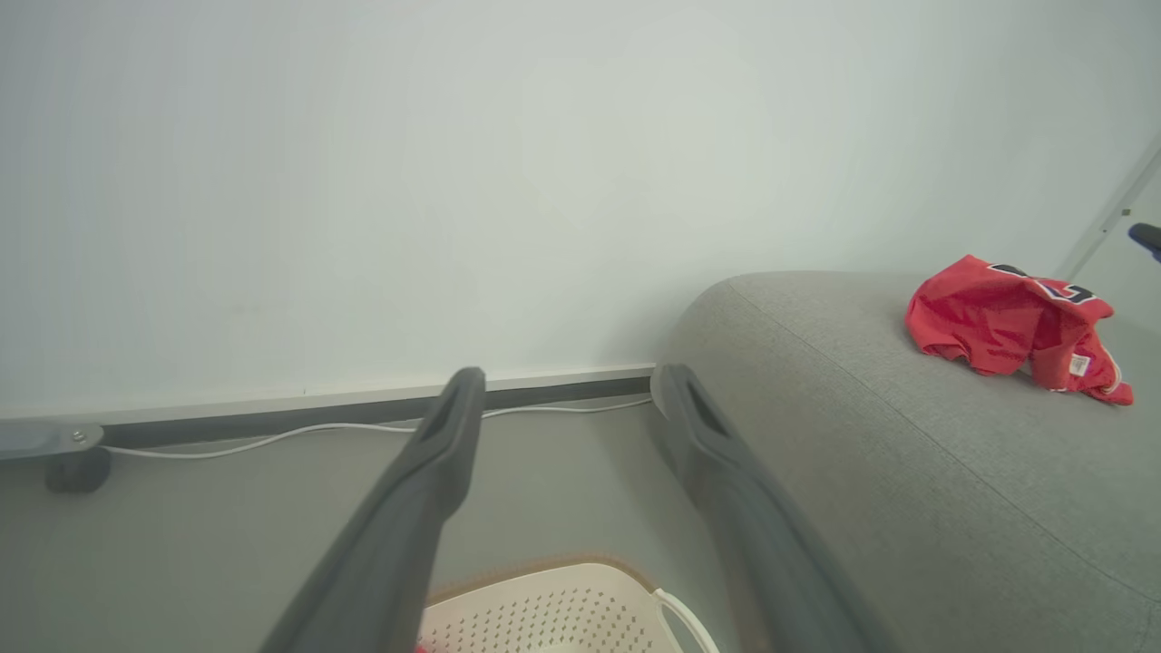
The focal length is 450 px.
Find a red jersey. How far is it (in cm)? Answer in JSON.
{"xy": [998, 316], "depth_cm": 43.9}
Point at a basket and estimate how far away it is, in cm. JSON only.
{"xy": [582, 609], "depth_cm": 44.0}
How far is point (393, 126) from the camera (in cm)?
46.8
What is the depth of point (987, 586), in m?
0.33
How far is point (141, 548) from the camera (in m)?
0.47
